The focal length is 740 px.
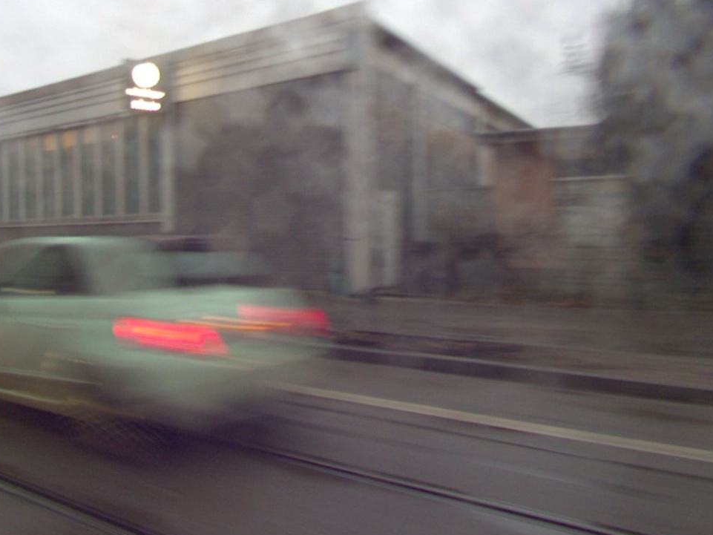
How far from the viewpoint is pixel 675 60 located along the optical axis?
40.7 ft

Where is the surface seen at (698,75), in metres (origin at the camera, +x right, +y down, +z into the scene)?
(5.34, -2.95, 12.17)

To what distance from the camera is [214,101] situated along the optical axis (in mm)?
17493

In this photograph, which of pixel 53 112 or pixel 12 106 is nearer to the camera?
pixel 53 112

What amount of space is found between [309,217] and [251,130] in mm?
2610

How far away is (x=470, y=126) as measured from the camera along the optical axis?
22822 mm

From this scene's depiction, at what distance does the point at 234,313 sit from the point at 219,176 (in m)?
13.7

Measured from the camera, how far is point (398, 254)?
56.0 ft

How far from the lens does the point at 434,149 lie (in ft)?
64.1

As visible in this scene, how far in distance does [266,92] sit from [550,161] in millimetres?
6626

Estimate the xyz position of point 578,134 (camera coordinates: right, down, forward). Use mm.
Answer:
(4796, -2826, 16657)

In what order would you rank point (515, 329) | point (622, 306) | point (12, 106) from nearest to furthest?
point (515, 329)
point (622, 306)
point (12, 106)

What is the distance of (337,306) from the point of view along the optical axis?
193 inches

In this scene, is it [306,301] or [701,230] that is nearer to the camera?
[306,301]

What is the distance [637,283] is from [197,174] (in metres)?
10.4

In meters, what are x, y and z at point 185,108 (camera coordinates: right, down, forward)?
(-4.28, -3.88, 18.09)

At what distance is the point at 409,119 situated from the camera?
58.5 ft

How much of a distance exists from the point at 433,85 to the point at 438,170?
2167 mm

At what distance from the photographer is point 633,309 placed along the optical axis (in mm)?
12357

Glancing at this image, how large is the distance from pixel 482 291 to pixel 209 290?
12044mm

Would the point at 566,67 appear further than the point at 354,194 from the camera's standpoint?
No

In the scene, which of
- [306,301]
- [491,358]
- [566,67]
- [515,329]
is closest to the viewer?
[306,301]

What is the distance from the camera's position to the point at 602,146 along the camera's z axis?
16894mm
